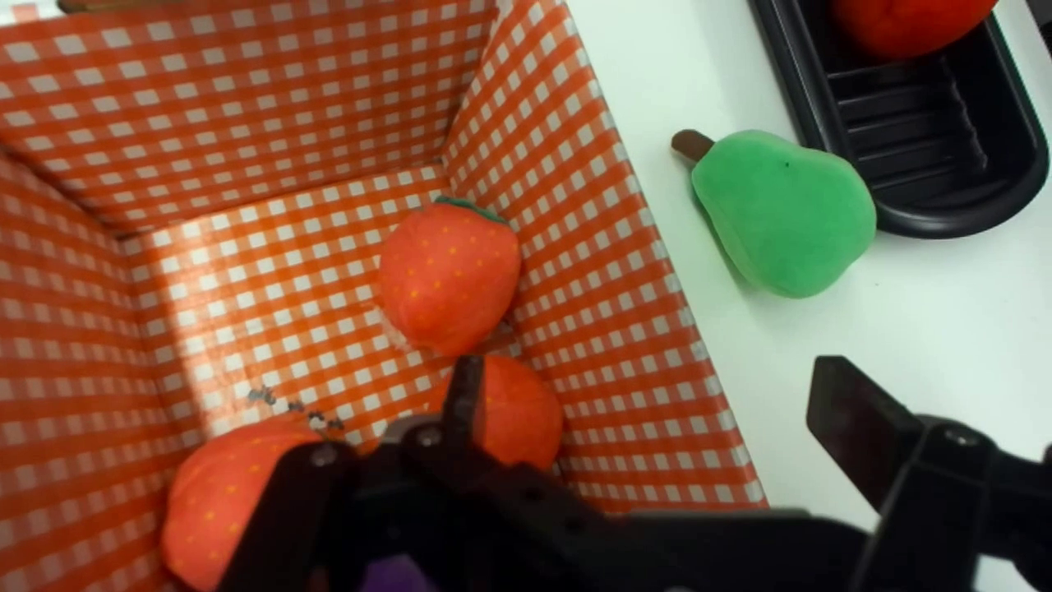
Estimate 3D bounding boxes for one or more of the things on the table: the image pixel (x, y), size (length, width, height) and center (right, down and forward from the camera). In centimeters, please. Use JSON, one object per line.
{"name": "green plush pear", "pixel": [791, 219], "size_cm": [8.9, 4.7, 5.9], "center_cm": [10.7, -4.2, 27.4]}

